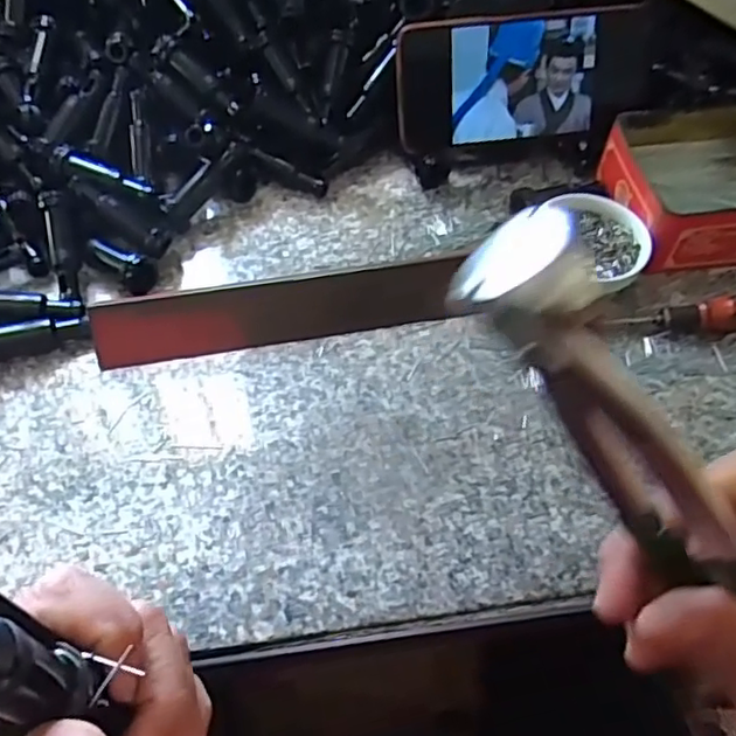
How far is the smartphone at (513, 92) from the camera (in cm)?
46.9
